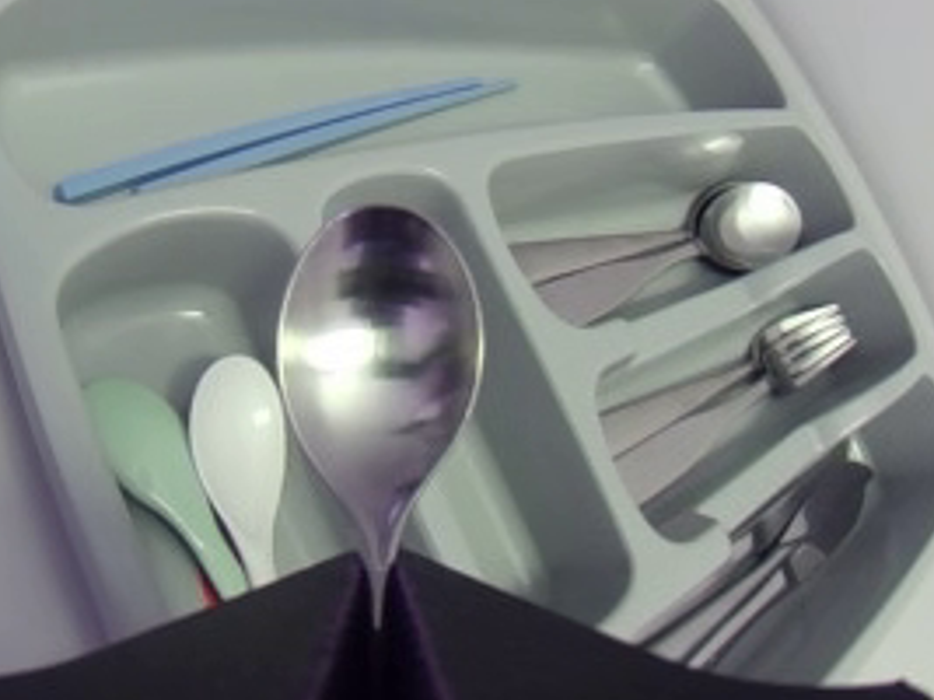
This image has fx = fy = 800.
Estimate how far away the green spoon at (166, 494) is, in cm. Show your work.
Physical span ~ 5.0 cm
Opposite edges: (117, 379), (201, 576)
Apparent span = sqrt((201 - 117)**2 + (576 - 379)**2) = 214 px
Depth = focal length * physical span / apparent span = 800 * 5.0 / 214 = 18.7 cm
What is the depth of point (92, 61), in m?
0.214
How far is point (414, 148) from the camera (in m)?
0.207
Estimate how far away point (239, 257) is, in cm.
18.9
